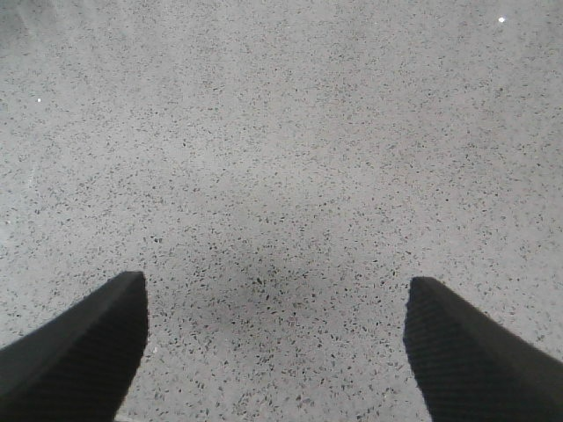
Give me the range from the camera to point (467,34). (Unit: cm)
about 44.9 cm

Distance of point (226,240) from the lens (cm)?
about 32.9 cm

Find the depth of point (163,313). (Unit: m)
about 0.301 m

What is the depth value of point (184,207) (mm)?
about 343 mm

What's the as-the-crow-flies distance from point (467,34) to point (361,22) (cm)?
about 10.8 cm

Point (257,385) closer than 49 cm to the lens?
yes

